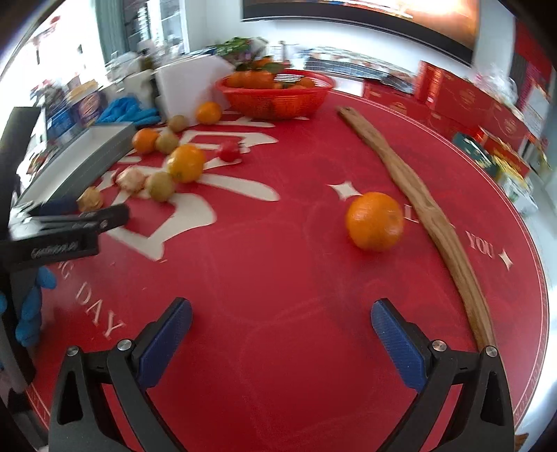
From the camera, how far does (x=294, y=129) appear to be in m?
0.23

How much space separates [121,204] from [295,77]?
31.6 cm

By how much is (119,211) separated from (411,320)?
21.8cm

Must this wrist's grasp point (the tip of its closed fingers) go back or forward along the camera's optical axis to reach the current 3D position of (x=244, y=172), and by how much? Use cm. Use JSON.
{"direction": "forward", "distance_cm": 5.3}

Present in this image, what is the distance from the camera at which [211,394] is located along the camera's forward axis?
0.274 ft

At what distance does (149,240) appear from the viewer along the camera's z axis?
0.458 ft

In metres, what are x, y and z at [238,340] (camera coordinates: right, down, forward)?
(-0.022, 0.054, 0.102)

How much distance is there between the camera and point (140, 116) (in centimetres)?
25.2

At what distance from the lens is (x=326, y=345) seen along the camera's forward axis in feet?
0.33

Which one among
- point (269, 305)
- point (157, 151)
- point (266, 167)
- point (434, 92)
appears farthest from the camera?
point (434, 92)

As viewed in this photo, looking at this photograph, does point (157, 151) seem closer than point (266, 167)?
No

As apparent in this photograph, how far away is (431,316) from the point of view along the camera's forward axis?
0.10m

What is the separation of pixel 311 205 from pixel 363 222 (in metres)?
0.05

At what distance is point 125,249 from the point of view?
0.440ft

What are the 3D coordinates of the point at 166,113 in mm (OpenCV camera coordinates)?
(-168, -183, 244)

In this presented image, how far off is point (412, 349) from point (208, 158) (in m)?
0.22

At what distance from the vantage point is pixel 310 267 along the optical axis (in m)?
0.13

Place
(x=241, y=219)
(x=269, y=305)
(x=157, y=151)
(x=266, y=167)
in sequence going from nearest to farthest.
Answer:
(x=269, y=305)
(x=241, y=219)
(x=266, y=167)
(x=157, y=151)

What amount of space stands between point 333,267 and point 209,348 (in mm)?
85

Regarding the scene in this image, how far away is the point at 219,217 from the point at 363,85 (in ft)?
4.63

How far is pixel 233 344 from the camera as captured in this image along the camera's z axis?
10.0 cm

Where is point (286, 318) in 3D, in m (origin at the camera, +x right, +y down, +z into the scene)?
(0.003, 0.043, 0.109)

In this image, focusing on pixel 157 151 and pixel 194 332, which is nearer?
pixel 194 332

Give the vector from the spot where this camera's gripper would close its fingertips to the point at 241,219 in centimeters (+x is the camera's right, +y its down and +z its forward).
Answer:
(-2.9, -4.9, 2.1)

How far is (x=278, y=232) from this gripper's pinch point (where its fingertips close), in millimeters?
42

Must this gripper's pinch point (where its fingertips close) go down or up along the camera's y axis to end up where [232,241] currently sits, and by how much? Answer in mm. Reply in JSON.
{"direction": "up", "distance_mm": 34}

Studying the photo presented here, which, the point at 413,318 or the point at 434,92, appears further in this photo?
the point at 434,92
